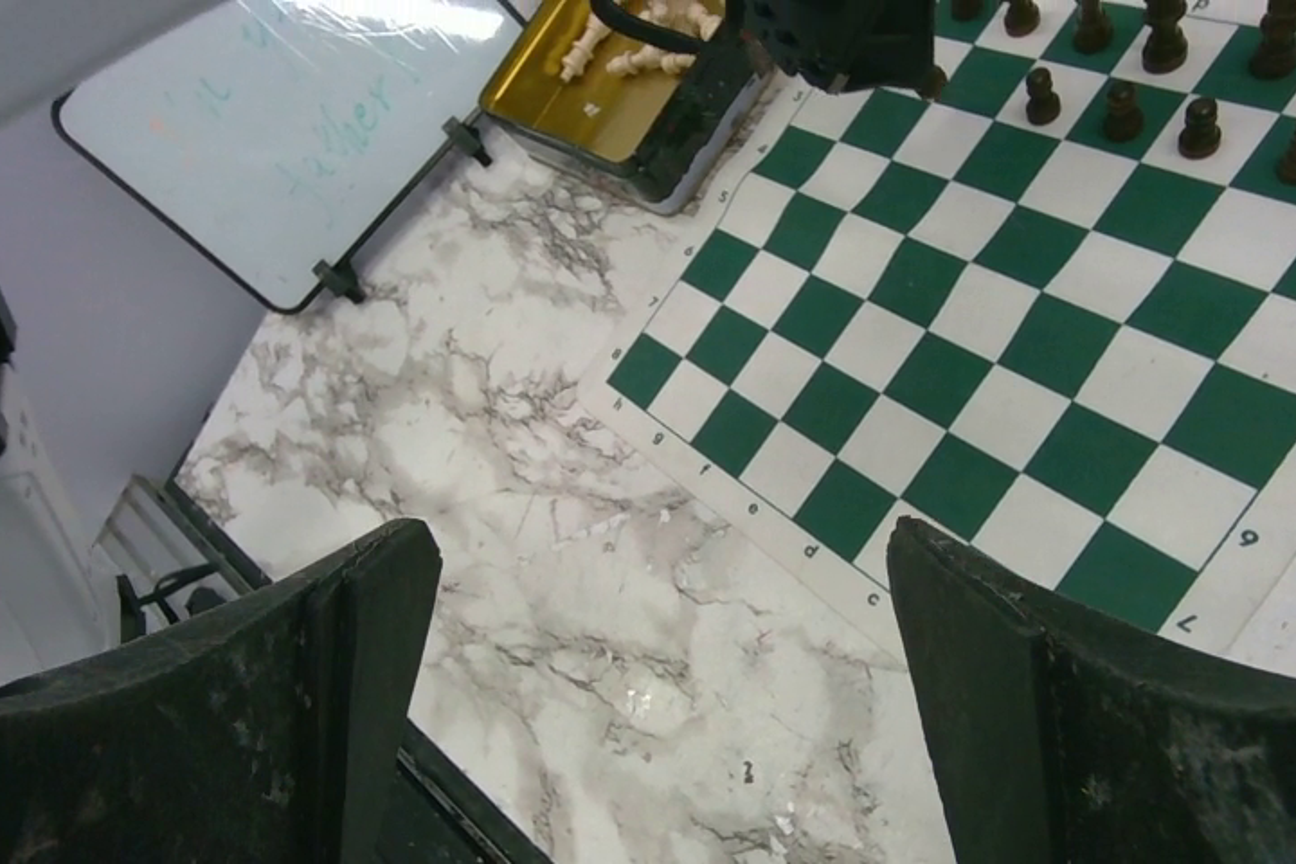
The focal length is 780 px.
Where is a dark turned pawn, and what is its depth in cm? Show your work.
Position in the image: (1199, 135)
Endpoints: (1198, 98), (1198, 159)
Size in the image = 159 - 98 = 61 px
True size ~ 2.7 cm
Distance from the camera = focal length * true size / size in the image = 780 * 2.7 / 61 = 34.5 cm
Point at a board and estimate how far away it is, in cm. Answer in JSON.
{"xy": [1044, 337], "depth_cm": 34.2}
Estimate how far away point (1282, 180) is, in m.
0.31
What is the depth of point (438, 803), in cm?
42.8
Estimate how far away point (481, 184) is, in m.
0.59
